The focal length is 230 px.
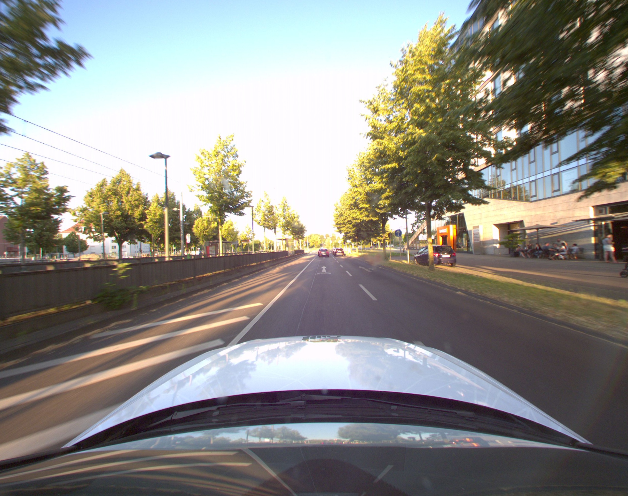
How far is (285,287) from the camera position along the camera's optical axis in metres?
9.26

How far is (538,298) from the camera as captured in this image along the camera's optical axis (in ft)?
19.6

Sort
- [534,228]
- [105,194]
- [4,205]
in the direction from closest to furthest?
[4,205]
[534,228]
[105,194]

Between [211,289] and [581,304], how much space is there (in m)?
11.0

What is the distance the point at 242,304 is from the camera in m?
6.57

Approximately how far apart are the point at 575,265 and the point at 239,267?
20414 millimetres

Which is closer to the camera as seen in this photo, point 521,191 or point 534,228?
point 534,228

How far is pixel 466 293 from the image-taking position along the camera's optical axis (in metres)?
7.43

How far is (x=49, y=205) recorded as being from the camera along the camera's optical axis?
566 inches

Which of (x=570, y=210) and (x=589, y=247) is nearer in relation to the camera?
(x=589, y=247)

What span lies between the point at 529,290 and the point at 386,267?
10.0m

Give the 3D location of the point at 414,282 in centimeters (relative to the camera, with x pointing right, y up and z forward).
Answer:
(422, -155, 1037)

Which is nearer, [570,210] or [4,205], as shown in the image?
[4,205]

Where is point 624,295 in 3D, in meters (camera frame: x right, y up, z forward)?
(9.02, -1.41, 6.91)

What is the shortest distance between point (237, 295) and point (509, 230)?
98.8ft

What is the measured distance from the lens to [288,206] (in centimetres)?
3330

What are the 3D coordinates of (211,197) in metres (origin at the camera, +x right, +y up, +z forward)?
(-5.73, 2.57, 12.59)

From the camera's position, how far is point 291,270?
654 inches

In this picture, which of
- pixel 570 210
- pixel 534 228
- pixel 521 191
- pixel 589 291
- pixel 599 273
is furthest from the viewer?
pixel 521 191

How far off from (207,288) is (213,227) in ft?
90.5

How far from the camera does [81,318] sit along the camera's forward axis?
4916 millimetres

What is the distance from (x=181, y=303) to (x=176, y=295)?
0.63m

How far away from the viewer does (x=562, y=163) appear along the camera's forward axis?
18.7 ft
